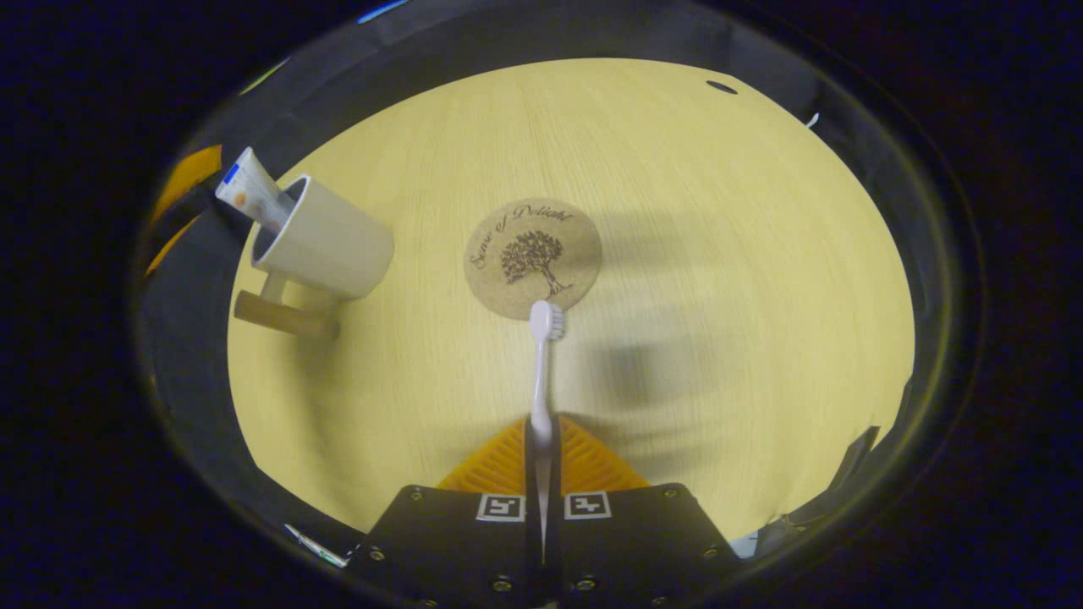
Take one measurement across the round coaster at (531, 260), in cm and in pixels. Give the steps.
True size: about 9.6 cm
Opposite edges: (466, 275), (600, 239)
Size in the image = sqrt((600 - 466)^2 + (275 - 239)^2) = 139 px
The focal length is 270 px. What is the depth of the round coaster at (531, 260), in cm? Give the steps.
Depth = focal length * true size / size in the image = 270 * 9.6 / 139 = 18.6 cm
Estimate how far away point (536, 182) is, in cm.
19.4
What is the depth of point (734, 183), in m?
0.17
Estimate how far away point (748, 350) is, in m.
0.14
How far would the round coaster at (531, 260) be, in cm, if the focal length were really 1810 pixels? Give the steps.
Depth = focal length * true size / size in the image = 1810 * 9.6 / 139 = 125.0 cm
